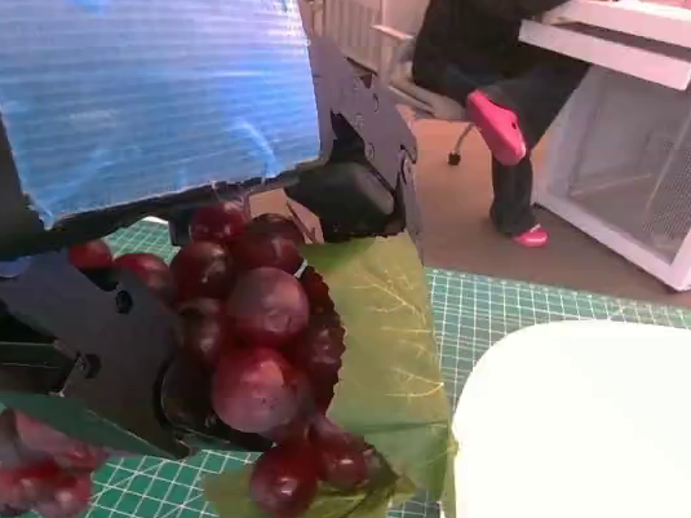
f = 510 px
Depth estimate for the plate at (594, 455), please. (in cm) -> 25.1 cm.
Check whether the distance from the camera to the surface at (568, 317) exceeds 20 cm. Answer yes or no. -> Yes.
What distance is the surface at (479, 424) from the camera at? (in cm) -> 20.7 cm.
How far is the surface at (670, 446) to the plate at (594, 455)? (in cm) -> 4.0 cm.
